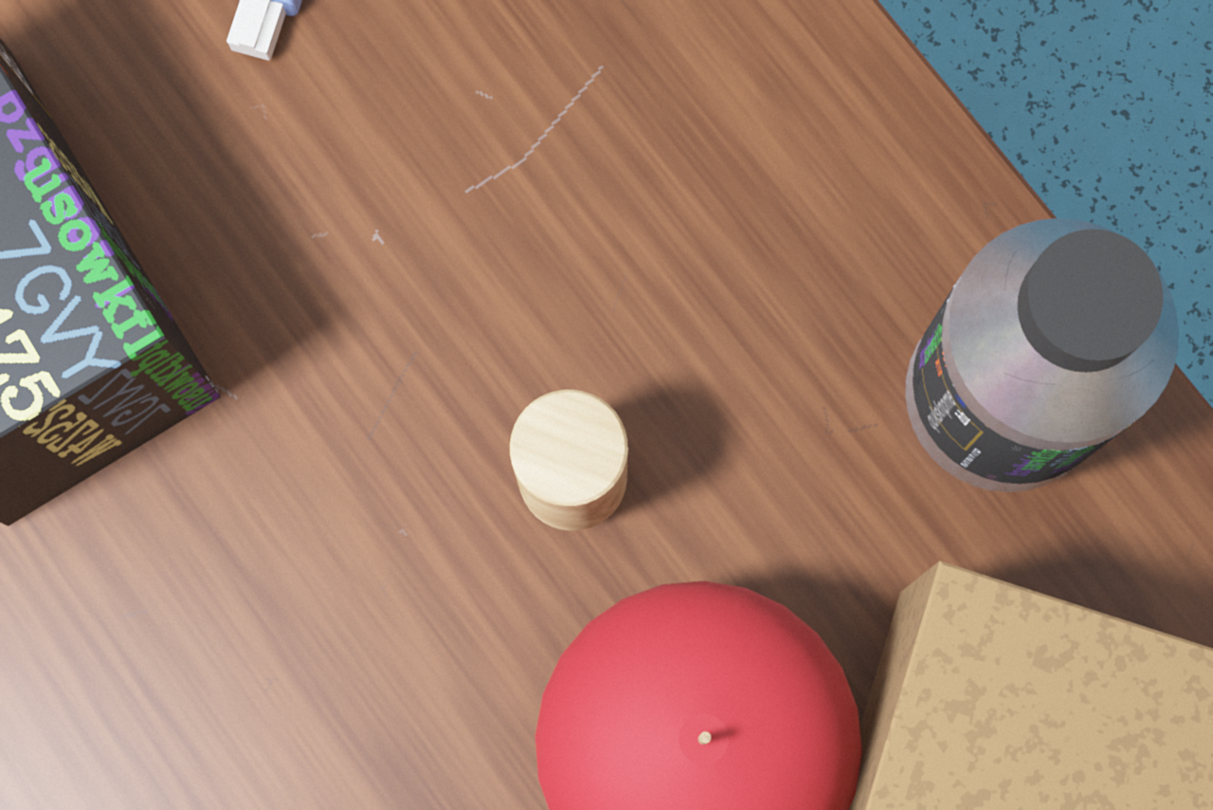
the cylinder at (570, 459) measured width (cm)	3
